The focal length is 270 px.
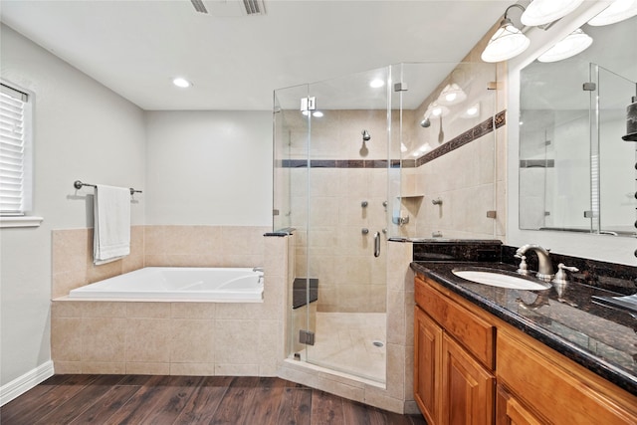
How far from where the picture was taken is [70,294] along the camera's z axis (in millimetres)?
2102

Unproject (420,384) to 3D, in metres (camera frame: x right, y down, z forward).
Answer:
(0.58, 0.98, 1.54)

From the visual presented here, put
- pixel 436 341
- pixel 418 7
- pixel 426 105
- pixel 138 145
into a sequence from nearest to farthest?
pixel 436 341
pixel 418 7
pixel 426 105
pixel 138 145

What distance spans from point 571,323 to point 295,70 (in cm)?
234

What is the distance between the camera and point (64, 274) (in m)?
2.15

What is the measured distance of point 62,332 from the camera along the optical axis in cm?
203

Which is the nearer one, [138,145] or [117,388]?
[117,388]

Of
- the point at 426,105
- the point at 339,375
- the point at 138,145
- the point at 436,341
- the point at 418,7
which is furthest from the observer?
the point at 138,145

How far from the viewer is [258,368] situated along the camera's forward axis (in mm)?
2041

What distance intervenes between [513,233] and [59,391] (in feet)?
10.3

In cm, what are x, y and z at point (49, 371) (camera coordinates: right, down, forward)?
(-199, 118, 199)

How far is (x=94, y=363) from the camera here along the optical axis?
2039mm

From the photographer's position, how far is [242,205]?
3258mm

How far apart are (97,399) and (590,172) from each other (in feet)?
9.94

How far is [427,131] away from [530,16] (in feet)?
3.71

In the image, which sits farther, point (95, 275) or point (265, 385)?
point (95, 275)

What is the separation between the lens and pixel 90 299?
6.75ft

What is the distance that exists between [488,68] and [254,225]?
2648 mm

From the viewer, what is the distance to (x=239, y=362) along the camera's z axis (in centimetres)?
204

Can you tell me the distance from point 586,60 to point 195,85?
2.78 meters

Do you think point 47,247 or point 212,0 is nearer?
point 212,0

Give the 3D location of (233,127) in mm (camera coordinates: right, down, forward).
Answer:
(-1026, -1020, 3248)

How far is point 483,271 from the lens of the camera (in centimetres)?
145
